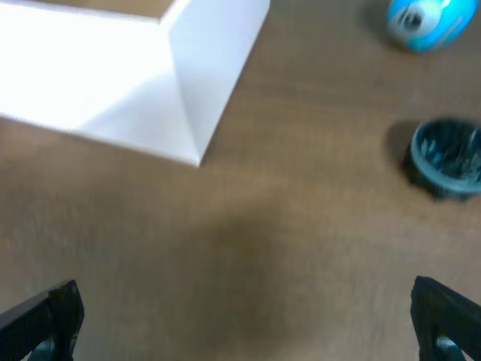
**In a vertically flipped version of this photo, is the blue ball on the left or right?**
Right.

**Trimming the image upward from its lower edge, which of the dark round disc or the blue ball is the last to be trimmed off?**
The blue ball.

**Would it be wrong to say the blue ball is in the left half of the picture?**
Yes.

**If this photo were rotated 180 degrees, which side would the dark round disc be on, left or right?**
Left.

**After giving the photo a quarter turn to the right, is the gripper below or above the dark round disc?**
Above.

